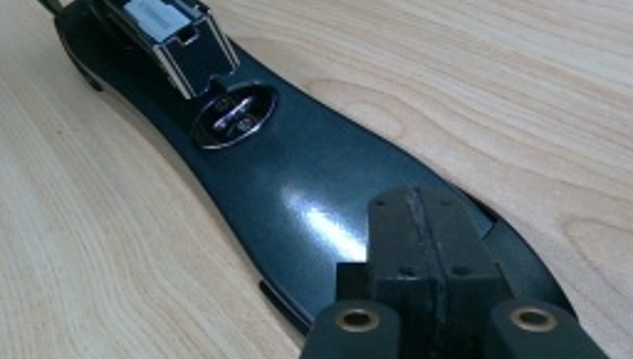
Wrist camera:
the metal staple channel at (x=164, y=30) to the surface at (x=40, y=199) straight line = 0.085m.
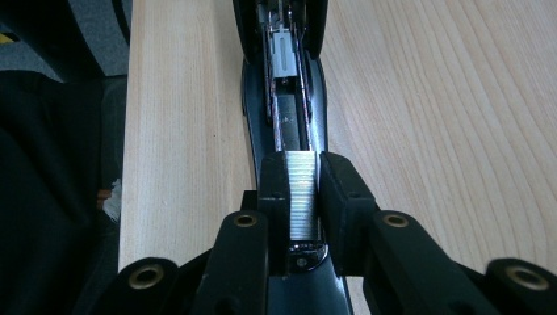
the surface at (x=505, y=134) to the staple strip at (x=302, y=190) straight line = 0.156m.
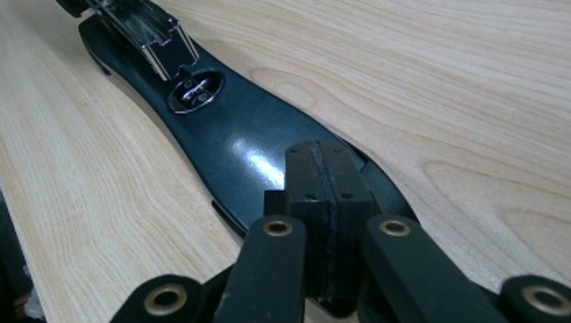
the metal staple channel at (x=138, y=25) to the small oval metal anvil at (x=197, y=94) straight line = 0.038m.
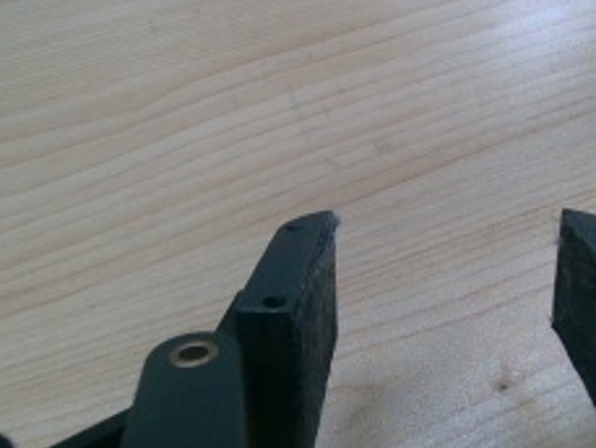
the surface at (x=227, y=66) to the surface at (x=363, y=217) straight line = 0.088m.
